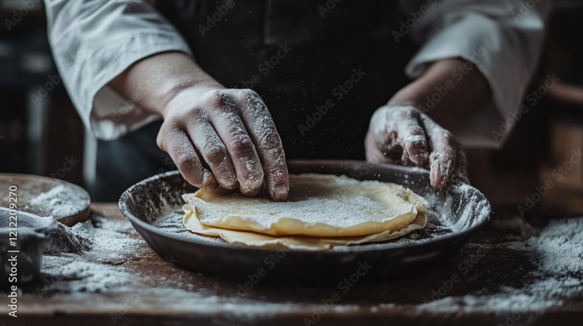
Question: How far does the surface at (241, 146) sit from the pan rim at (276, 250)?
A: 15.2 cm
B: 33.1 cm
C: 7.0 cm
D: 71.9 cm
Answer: A

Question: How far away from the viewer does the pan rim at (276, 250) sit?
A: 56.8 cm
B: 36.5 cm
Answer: A

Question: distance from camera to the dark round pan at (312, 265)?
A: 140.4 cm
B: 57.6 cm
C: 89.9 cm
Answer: B

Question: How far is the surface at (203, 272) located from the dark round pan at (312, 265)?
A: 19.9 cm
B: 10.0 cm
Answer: B

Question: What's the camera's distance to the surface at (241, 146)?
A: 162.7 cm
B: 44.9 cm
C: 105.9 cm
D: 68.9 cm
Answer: D

